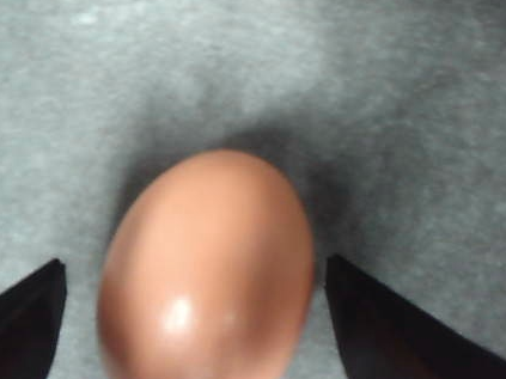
(1) Looking at this photo, what's the depth of the egg?
[a] 0.327 metres
[b] 0.100 metres
[c] 0.055 metres
[d] 0.181 metres
Solution: [b]
